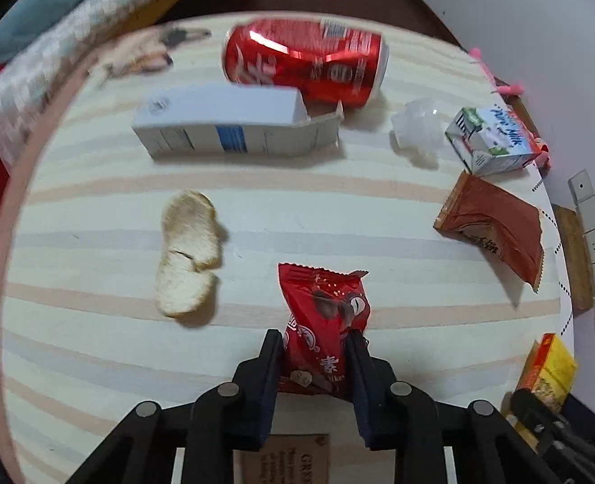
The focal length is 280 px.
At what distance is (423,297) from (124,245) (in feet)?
0.613

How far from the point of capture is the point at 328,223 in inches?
6.37

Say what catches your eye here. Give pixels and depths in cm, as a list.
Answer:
- milk carton (490, 139): 15.7 cm
- pale cracker (187, 252): 14.6 cm
- striped round table (85, 364): 12.3 cm
- dented red can (305, 63): 15.0 cm
- red snack wrapper (323, 311): 10.8 cm
- brown wrapper (495, 225): 14.1 cm

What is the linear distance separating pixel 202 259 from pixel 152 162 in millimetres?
89

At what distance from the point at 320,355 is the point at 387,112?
0.626 feet

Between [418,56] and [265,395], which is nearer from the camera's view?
[265,395]

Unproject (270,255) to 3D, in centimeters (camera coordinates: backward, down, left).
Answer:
(-15.3, 0.8, 1.5)

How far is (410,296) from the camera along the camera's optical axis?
0.489ft

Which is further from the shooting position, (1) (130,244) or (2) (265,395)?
(1) (130,244)

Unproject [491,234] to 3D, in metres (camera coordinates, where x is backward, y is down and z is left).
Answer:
(-0.147, -0.007, -0.126)

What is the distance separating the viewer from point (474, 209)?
155 millimetres

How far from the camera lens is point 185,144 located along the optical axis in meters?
0.163

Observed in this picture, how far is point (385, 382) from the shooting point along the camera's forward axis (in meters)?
0.078

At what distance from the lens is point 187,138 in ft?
0.518

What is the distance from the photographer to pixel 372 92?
6.41 inches

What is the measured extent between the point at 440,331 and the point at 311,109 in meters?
0.176

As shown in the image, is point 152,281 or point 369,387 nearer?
point 369,387

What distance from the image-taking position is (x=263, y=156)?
17.5 centimetres
